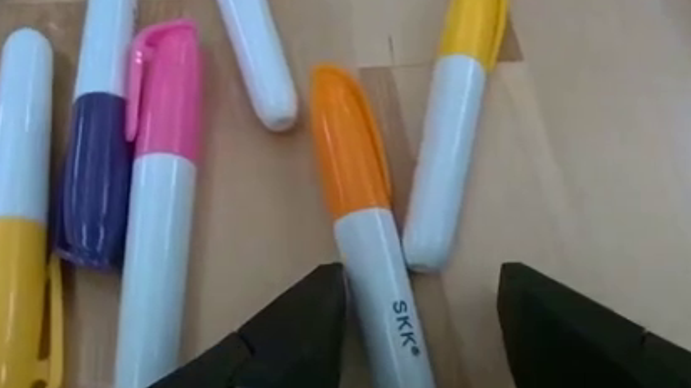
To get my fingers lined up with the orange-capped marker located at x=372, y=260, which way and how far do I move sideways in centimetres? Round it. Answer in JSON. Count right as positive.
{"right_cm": -1}
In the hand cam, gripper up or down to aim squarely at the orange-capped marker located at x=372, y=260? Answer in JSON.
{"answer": "up"}
